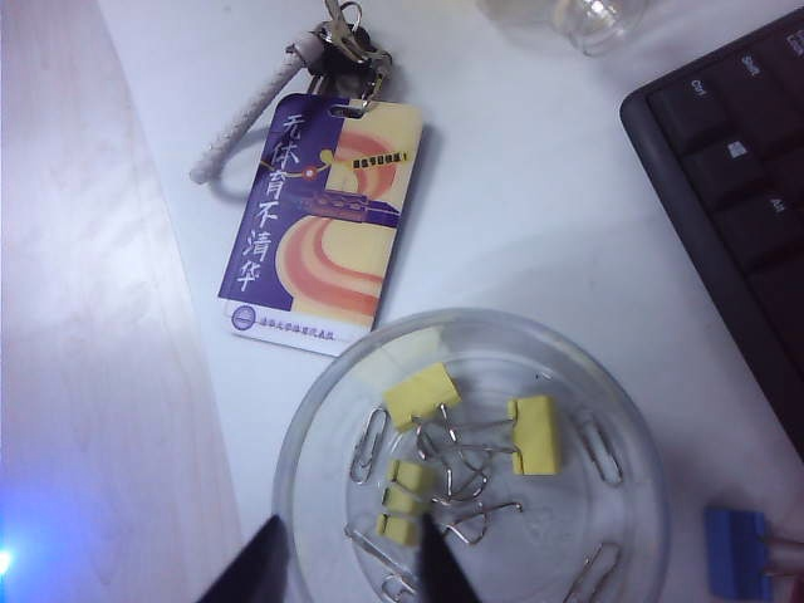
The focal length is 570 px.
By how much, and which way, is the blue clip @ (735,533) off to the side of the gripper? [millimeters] right by 108
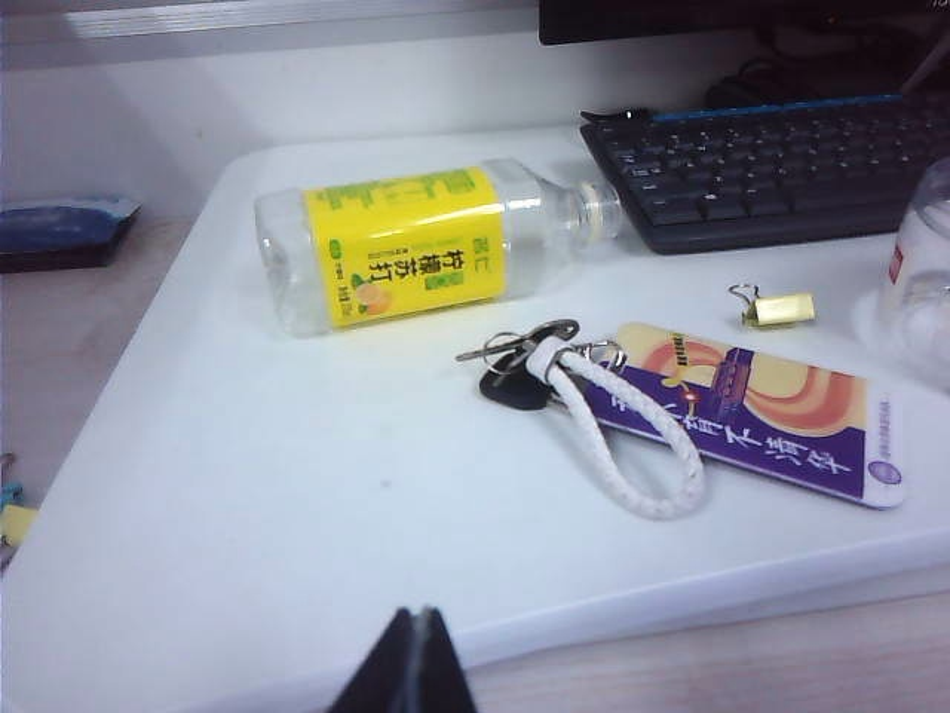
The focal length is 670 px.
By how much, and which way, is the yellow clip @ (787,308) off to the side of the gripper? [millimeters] right by 141
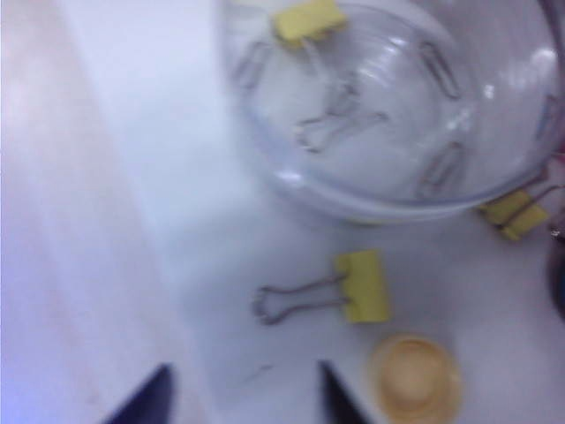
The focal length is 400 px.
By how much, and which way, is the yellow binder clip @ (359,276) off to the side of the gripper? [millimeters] right by 35
